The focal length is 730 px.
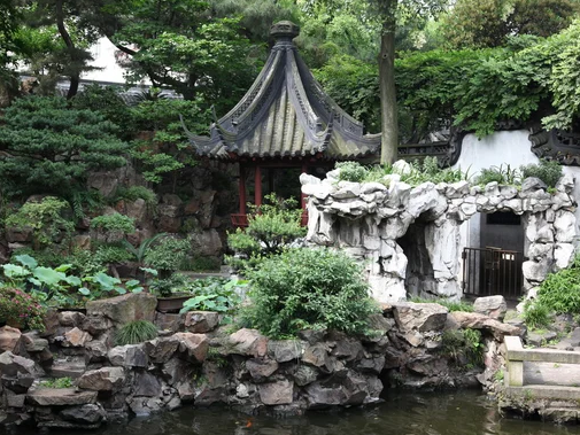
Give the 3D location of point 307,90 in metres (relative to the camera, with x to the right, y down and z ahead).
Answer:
(0.41, -3.01, 17.24)

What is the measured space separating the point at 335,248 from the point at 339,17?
23.9ft

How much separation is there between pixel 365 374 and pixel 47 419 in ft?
14.5

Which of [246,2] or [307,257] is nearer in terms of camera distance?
[307,257]

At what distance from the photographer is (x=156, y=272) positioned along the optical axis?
11.7m

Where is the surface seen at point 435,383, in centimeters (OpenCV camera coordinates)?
(223, 254, 1119)

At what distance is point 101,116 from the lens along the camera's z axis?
16248 millimetres

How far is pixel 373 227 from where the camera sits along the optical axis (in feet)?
40.9

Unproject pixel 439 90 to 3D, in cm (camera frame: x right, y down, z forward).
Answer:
(347, -297, 1703)

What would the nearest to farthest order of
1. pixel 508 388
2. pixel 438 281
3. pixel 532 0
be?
pixel 508 388 < pixel 438 281 < pixel 532 0

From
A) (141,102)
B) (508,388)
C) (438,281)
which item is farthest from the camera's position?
(141,102)

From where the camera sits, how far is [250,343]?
9.96m

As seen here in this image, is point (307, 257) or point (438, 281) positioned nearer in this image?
point (307, 257)

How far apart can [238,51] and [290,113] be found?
2855 millimetres

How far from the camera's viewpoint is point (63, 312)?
10.4 m

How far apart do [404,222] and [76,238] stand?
6.64m

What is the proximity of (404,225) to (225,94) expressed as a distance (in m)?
9.09

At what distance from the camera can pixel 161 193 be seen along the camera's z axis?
1916cm

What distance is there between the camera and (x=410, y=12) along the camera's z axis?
15.4 m

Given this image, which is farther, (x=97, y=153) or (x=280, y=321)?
(x=97, y=153)

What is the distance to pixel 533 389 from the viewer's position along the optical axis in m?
9.63

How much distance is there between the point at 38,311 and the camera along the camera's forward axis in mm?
10107

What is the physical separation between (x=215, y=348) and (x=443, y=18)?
1697 cm
